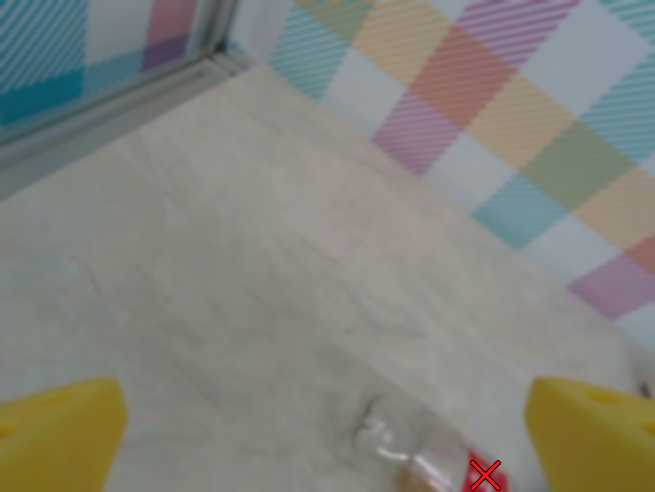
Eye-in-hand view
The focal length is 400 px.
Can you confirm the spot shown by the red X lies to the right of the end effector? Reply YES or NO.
YES.
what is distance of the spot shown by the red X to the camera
About 24.0 cm.
